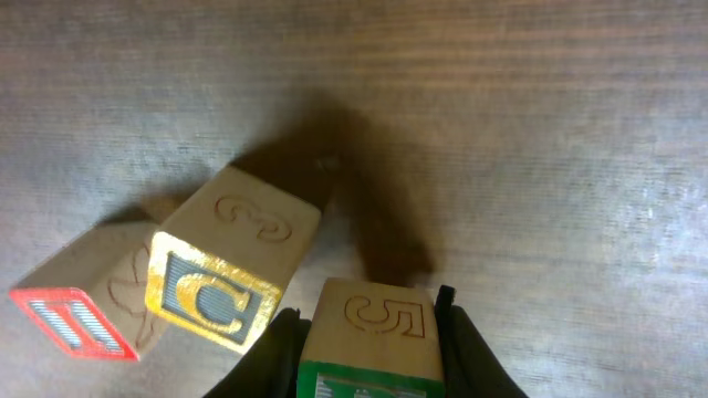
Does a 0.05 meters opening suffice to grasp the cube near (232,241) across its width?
Yes.
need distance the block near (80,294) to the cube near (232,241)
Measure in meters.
0.049 meters.
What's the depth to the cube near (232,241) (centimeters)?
8.1 centimeters.
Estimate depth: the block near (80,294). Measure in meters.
0.093 meters.
